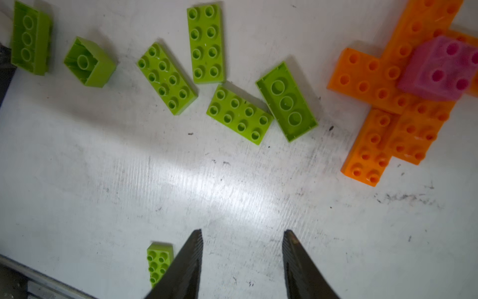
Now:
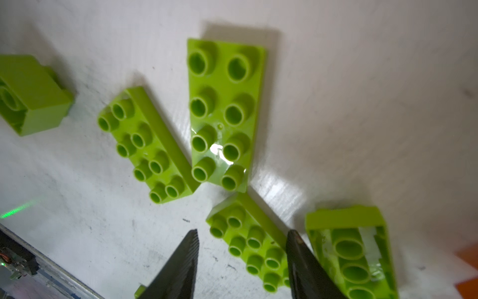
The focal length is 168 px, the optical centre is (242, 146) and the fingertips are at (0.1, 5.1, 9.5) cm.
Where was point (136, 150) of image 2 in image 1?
[159, 75]
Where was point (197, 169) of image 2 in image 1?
[196, 73]
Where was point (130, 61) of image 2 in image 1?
[155, 33]
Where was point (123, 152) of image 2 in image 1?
[152, 79]
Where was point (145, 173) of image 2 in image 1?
[166, 88]
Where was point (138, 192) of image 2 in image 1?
[156, 125]
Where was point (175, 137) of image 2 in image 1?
[181, 68]
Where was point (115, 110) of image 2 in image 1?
[150, 52]
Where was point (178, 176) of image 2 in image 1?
[185, 86]
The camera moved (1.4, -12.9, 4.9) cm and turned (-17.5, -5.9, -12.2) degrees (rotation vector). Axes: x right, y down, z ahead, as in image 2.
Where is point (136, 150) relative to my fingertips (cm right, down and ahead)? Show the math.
In image 1: (159, 75)
Lens distortion: small
With the camera's turn undone = (159, 75) rotated by (17.5, 5.9, 12.2) degrees = (189, -10)
Shift in y = -10 - 150 = -160 px
Pixels from centre = -10 - 146 = -156 px
Depth = (focal length * move down - pixels from centre * move ahead) / shift = (168 * (-12.9) - (-156) * 4.9) / (-160) = (-2167.2 - (-764.4)) / (-160) = -1402.8 / (-160) = 8.8 cm
Right of the camera = (x - centre x) * depth / focal length = (136 - 242) * 8.8 / 168 = -5.6 cm
Down from the camera = (y - centre y) * depth / focal length = (150 - 146) * 8.8 / 168 = 0.2 cm
Offset = (right, down, depth) - fingertips = (-5.6, 0.2, 8.8) - (0.1, 5.1, 9.5) = (-5.7, -4.9, -0.7) cm
Is that point where the fingertips would close? no
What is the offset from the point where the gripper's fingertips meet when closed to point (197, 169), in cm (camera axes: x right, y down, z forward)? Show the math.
In image 1: (196, 73)
Lens distortion: small
With the camera's turn undone = (196, 73) rotated by (17.5, 5.9, 12.2) degrees = (232, -6)
Shift in y = -6 - 169 = -175 px
Pixels from centre = -6 - 146 = -152 px
Depth = (focal length * move down - pixels from centre * move ahead) / shift = (168 * (-12.9) - (-152) * 4.9) / (-175) = (-2167.2 - (-744.8)) / (-175) = -1422.4 / (-175) = 8.1 cm
Right of the camera = (x - centre x) * depth / focal length = (197 - 242) * 8.1 / 168 = -2.2 cm
Down from the camera = (y - centre y) * depth / focal length = (169 - 146) * 8.1 / 168 = 1.1 cm
Offset = (right, down, depth) - fingertips = (-2.2, 1.1, 8.1) - (0.1, 5.1, 9.5) = (-2.3, -4.0, -1.4) cm
Is that point where the fingertips would close? no
